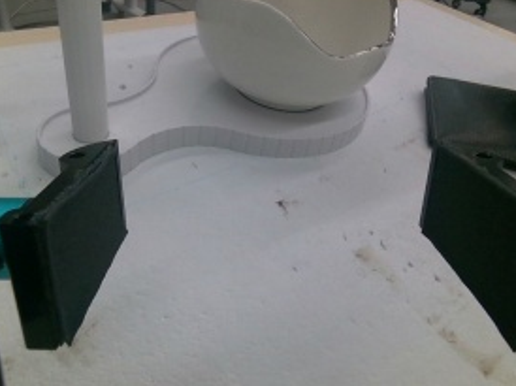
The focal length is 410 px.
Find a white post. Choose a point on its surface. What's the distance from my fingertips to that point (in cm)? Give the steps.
Where the fingertips would meet: at (272, 186), depth ≈ 11.4 cm
White post: at (89, 89), depth ≈ 21.4 cm
Ahead = object depth - fingertip depth = 21.4 - 11.4 = 10.0 cm
Right of the fingertips ≈ -8.7 cm
Down from the fingertips ≈ -4.4 cm
Distance = √(ahead² + right² + down²) = √(10.0² + (-8.7)² + (-4.4)²) = 14.0 cm
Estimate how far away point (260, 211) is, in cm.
22.7
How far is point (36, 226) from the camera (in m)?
0.066
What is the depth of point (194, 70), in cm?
31.7
